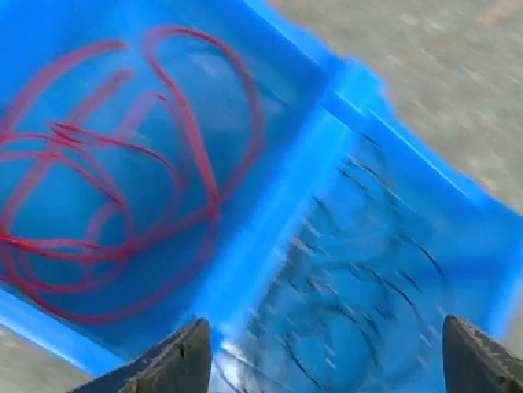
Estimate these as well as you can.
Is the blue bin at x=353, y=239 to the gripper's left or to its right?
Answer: From what I can see, right.
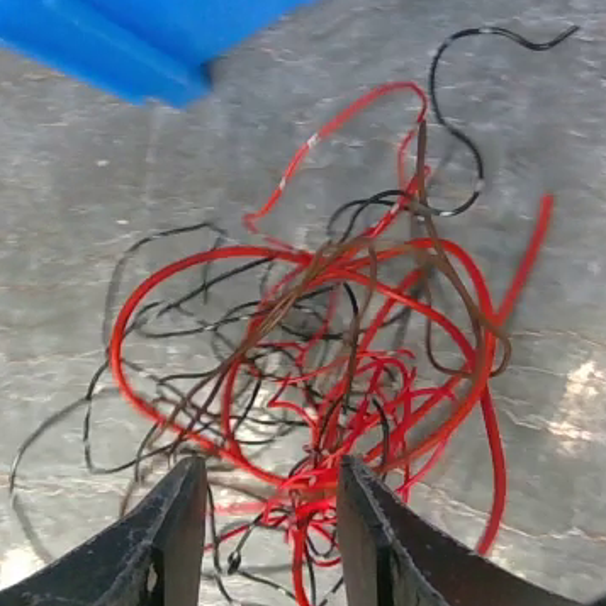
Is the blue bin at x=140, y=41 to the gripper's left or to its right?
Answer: From what I can see, left.
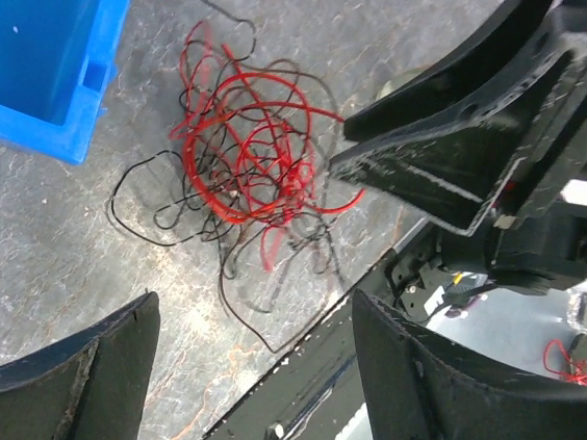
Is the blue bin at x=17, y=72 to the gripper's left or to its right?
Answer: From what I can see, left.
